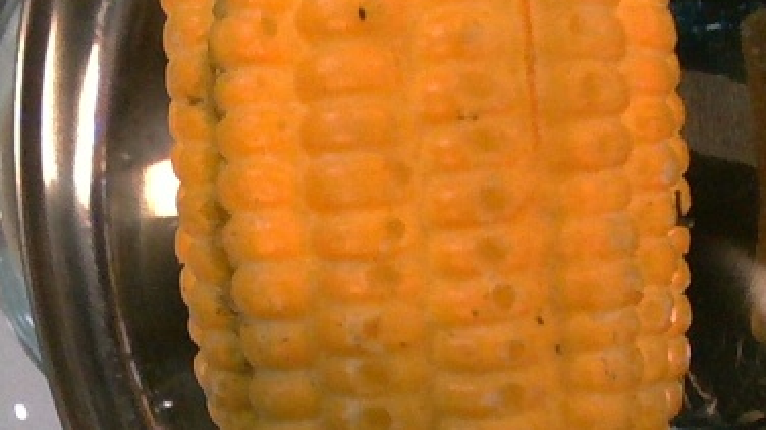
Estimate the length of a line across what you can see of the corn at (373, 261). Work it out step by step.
Real span ≈ 4.4 cm
Endpoints: (183, 264), (680, 257)
Span in the image = √((680 - 183)² + (264 - 257)²) = 497 px
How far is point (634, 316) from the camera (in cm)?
6.7
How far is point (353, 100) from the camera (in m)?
0.061
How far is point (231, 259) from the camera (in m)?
0.066
